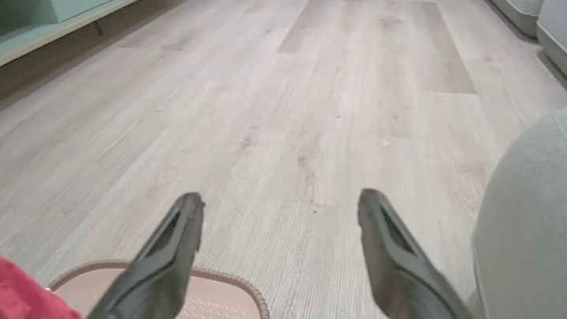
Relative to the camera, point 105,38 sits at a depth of 2.0 m.
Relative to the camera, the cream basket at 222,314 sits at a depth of 0.5 m.
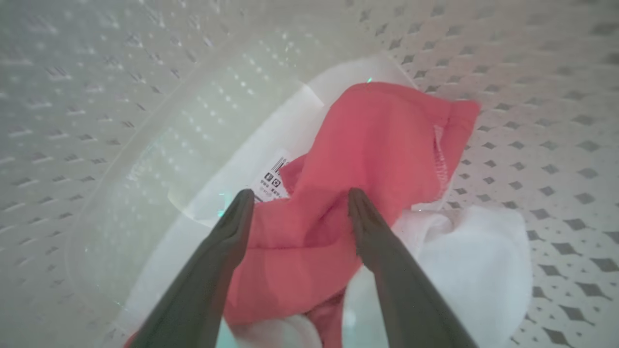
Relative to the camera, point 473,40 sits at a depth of 0.1 m.
